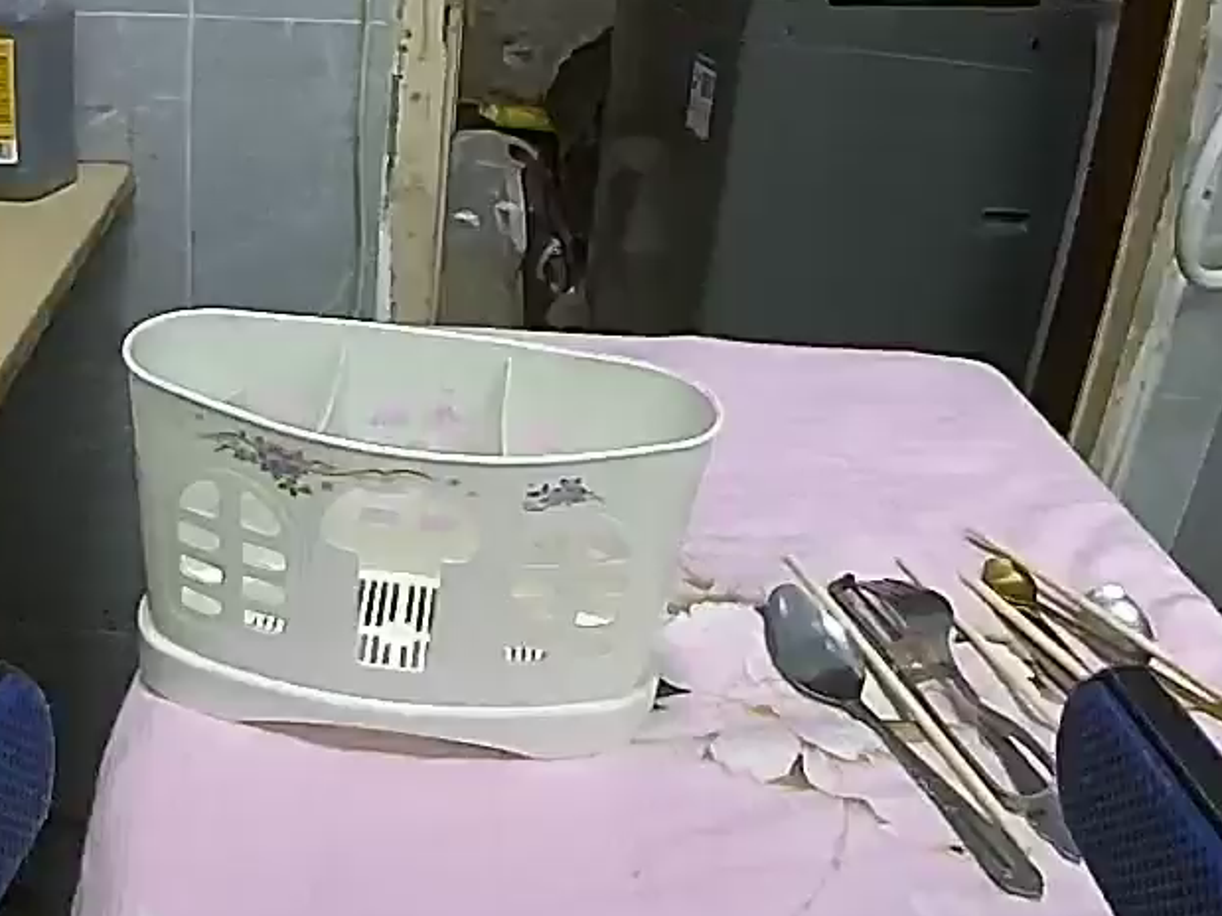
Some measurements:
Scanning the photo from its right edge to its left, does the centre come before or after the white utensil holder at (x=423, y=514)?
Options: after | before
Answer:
before
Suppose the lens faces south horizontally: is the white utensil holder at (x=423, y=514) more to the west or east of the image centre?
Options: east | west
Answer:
east
